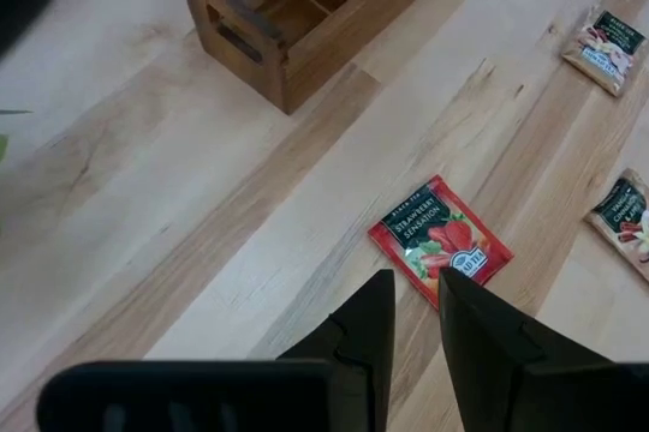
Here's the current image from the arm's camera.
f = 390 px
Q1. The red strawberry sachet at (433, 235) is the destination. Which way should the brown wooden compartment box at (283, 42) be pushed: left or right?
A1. right

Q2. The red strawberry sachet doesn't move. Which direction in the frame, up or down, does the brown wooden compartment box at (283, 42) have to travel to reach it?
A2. down

